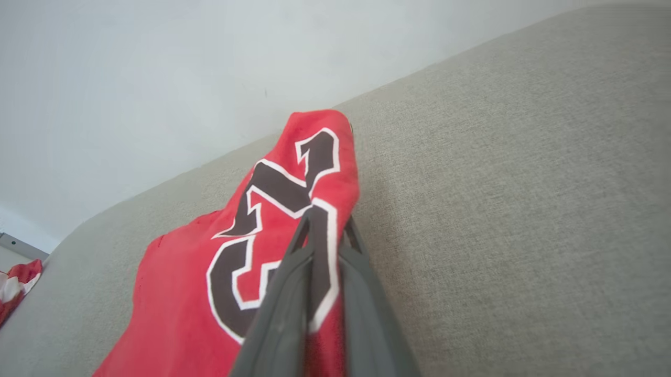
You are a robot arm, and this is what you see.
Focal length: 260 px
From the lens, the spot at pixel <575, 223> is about 128mm away.
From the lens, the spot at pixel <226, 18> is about 427mm away.
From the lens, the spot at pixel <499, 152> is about 168mm away.
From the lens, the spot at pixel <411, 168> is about 185mm away.
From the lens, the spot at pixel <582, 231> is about 125mm away.
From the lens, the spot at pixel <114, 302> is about 212mm away.
